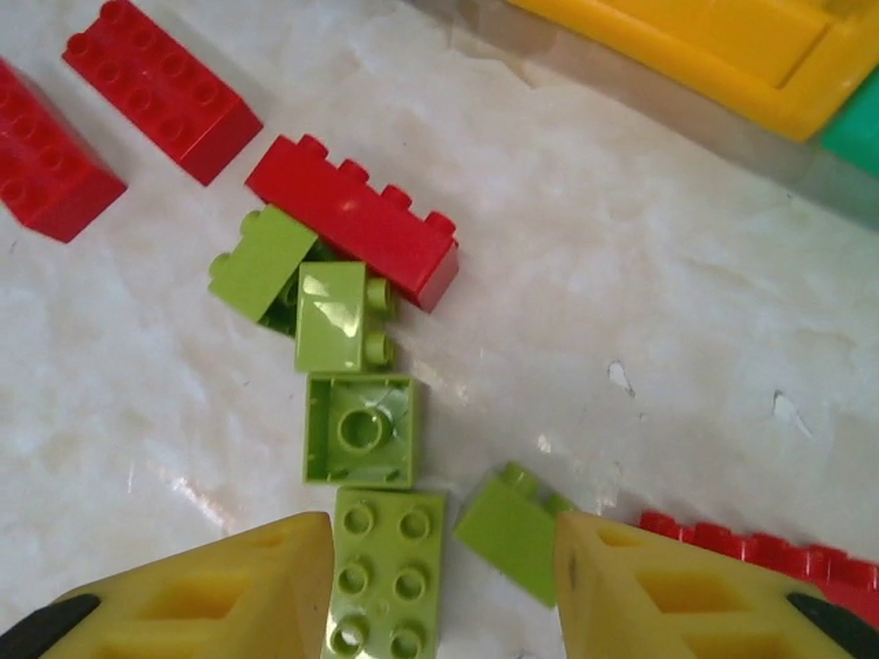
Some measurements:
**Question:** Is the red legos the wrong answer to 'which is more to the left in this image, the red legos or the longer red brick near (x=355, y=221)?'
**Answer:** no

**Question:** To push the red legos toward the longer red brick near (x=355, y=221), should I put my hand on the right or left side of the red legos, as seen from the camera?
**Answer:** left

